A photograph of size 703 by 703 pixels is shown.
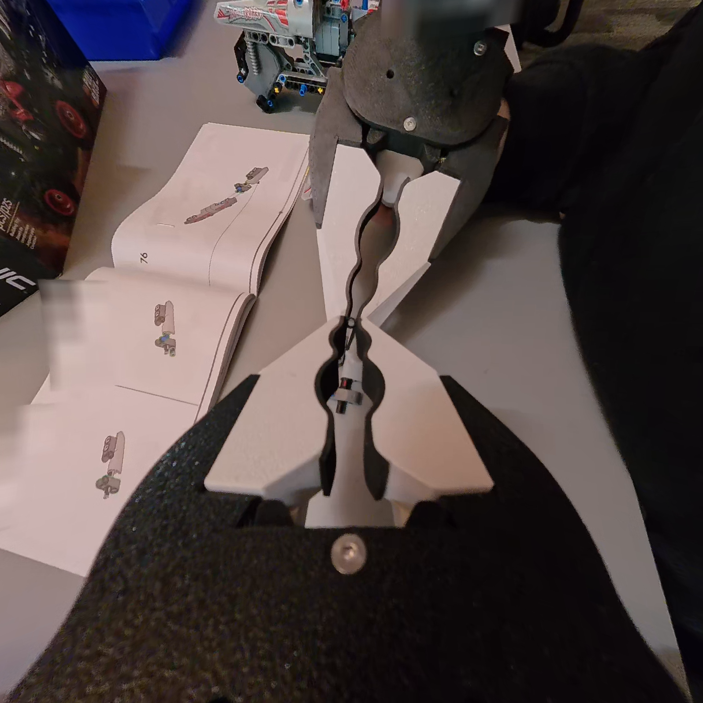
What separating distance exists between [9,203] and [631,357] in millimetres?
428

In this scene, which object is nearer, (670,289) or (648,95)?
(670,289)

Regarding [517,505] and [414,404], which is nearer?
[517,505]

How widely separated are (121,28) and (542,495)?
0.563 m

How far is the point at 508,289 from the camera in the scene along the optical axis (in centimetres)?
22.8

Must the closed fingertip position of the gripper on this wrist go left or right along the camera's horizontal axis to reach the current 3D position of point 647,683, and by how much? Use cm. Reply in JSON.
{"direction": "right", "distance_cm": 4.1}

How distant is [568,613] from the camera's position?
4.4 cm

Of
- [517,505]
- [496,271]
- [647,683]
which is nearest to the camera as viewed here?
[647,683]

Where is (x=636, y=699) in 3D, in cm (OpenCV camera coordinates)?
(3.6, 4.4, 3.7)

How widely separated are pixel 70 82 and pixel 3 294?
0.228 meters

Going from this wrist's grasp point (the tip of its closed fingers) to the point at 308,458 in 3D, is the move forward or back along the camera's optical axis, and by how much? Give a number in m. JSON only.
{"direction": "back", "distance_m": 0.083}

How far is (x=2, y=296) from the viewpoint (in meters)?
0.228

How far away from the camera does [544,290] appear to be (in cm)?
22.6

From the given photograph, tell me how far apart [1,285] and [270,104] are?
289 millimetres

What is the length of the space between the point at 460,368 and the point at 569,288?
0.352 ft

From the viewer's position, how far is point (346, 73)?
0.445 feet

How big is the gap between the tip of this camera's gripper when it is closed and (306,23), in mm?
277

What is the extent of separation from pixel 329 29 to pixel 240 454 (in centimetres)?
37.6

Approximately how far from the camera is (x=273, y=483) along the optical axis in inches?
2.55

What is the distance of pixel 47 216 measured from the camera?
0.243m

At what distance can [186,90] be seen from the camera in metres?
0.338

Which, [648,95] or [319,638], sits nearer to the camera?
[319,638]

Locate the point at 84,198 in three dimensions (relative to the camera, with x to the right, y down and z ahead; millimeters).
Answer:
(-254, -146, 281)

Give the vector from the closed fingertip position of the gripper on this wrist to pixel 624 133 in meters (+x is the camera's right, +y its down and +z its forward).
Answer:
(0.181, -0.130, 0.043)

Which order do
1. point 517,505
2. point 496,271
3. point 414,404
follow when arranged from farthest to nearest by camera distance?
point 496,271, point 414,404, point 517,505

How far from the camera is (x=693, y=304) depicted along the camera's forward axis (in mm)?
139

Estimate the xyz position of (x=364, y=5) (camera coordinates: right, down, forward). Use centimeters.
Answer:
(1.1, -30.2, 25.8)
